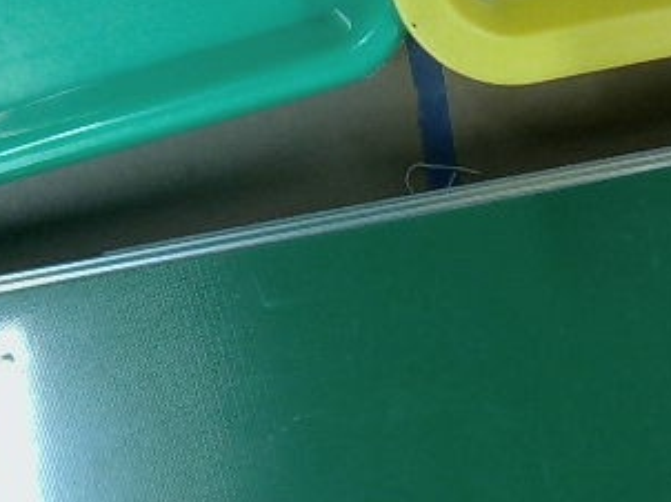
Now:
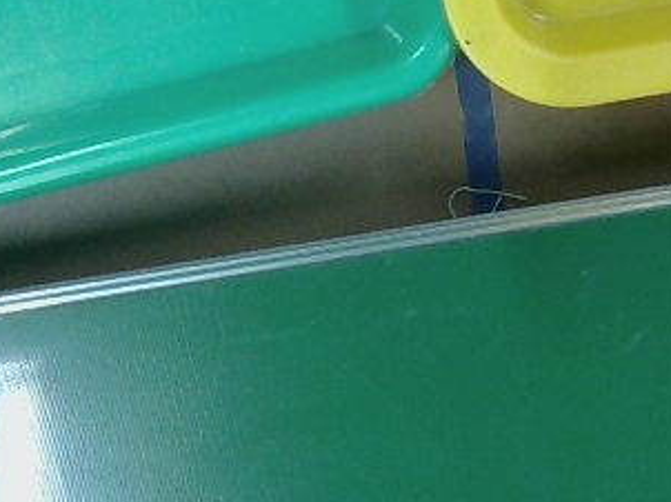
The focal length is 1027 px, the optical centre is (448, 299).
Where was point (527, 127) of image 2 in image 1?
[477, 105]
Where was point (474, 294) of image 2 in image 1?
[425, 268]
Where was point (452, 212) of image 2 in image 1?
[409, 187]
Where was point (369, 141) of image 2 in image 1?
[328, 121]
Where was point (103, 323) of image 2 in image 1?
[73, 305]
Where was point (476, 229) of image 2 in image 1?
[425, 207]
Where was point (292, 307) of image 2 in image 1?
[252, 285]
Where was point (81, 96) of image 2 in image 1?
[47, 85]
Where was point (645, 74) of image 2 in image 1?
[588, 51]
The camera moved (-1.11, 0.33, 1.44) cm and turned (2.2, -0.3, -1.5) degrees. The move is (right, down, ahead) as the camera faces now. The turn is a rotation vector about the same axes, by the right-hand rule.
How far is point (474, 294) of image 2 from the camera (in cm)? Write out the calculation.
In image 1: (425, 268)
Lens distortion: small
Without the rotation = (425, 268) rotated by (-2.2, 0.3, 1.5) degrees = (431, 307)
Disparity in x = 431 - 474 = -43 px
Pixels from centre = 431 - 448 = -17 px
Depth = (focal length * move right - pixels from centre * move ahead) / disparity = (1027 * (-1.11) - (-17) * 1.44) / (-43) = (-1139.97 - (-24.48)) / (-43) = -1115.49 / (-43) = 25.9 cm
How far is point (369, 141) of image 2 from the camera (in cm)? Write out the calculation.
In image 1: (328, 121)
Lens distortion: small
Without the rotation = (328, 121) rotated by (-2.2, 0.3, 1.5) degrees = (338, 158)
Disparity in x = 338 - 369 = -31 px
Pixels from centre = 338 - 448 = -110 px
Depth = (focal length * move right - pixels from centre * move ahead) / disparity = (1027 * (-1.11) - (-110) * 1.44) / (-31) = (-1139.97 - (-158.4)) / (-31) = -981.57 / (-31) = 31.7 cm
